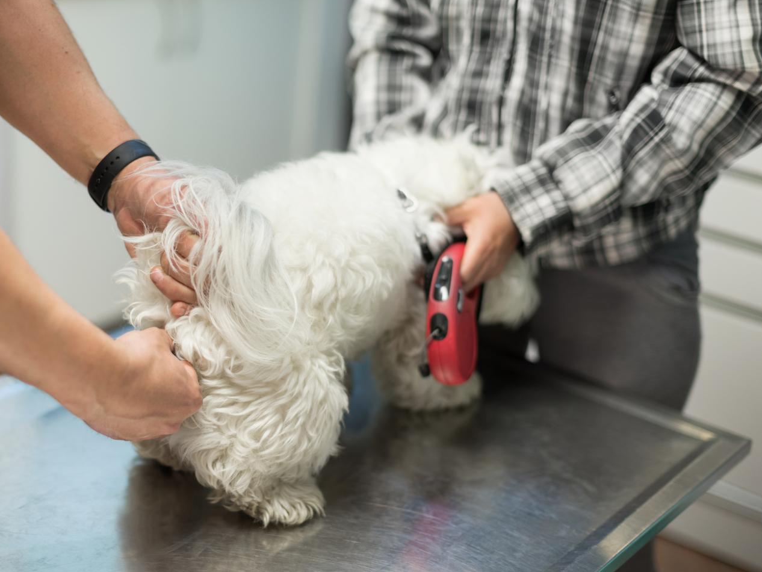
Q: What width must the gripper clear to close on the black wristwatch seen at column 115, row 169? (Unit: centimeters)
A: 1.9 cm
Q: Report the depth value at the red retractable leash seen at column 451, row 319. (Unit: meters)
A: 1.281 m
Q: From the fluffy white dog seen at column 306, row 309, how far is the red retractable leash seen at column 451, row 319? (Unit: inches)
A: 6.4 in
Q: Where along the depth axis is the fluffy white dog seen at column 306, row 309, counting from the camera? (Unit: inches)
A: 46.9 in
